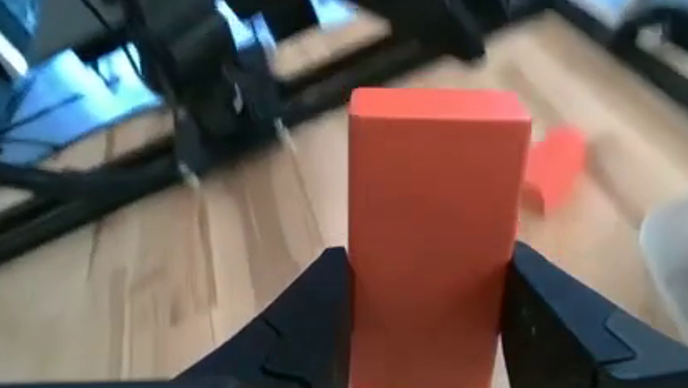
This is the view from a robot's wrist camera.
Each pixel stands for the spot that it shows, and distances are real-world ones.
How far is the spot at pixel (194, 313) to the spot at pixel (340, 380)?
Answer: Approx. 398 mm
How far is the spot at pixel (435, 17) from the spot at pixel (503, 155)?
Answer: Approx. 158 mm
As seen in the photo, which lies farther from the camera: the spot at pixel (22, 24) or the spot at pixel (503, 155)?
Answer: The spot at pixel (22, 24)
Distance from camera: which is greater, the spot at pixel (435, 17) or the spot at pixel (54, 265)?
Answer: The spot at pixel (54, 265)
